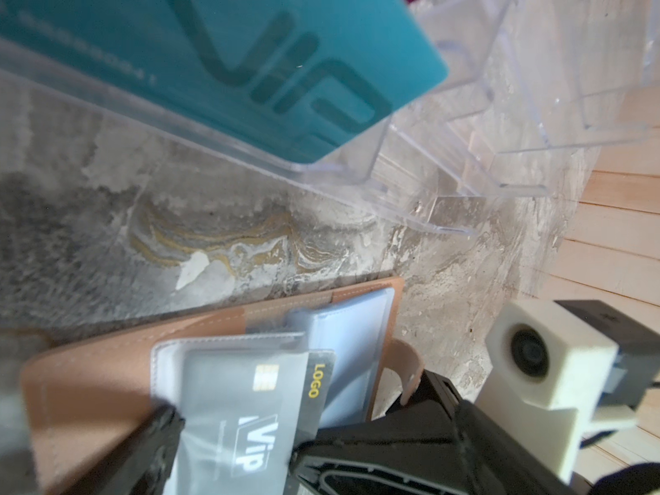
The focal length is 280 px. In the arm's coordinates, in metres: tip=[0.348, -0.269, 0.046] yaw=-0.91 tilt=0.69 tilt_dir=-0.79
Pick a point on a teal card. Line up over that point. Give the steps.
Teal card: pixel (268, 64)
Where the gripper would land: (284, 380)
Error right in the image ≈ -0.010 m
Error up in the image ≈ 0.094 m
Image right, in the arm's axes = (cos(yaw), sin(yaw)) = (cos(-0.91), sin(-0.91)) = (0.614, -0.790)
Image up, in the arm's axes = (-sin(yaw), cos(yaw)) = (0.790, 0.614)
Move = error right × image right + error up × image up = -0.010 × (0.614, -0.790) + 0.094 × (0.790, 0.614) = (0.068, 0.066) m
Target = tip + move = (0.348, -0.269) + (0.068, 0.066) = (0.416, -0.203) m
Distance to move = √(0.068² + 0.066²) = 0.095 m
Already lined up (within 0.02 m)? 0.095 ≥ 0.02, so no
